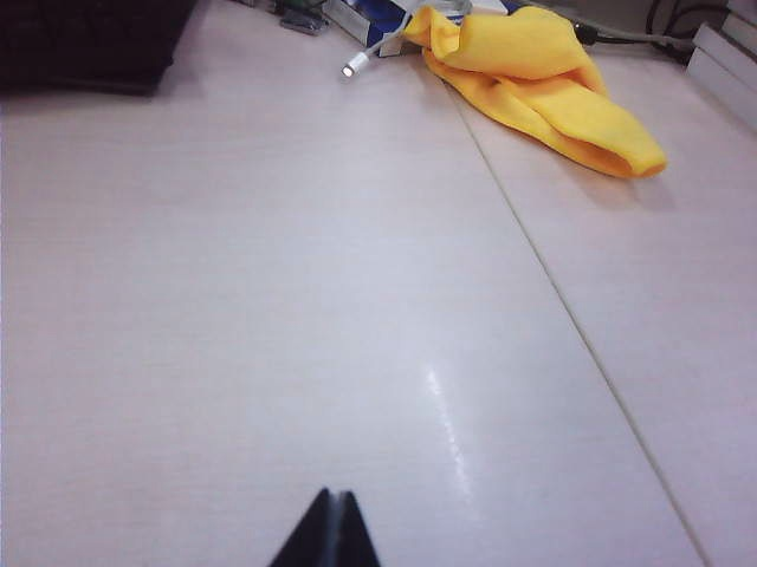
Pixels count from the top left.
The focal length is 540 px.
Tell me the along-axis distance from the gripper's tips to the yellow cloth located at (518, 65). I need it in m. 0.405 meters more.
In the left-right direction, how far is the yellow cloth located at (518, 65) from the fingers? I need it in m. My estimate is 0.111 meters to the right.
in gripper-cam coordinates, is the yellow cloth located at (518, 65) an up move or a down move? Up, as the camera sees it.
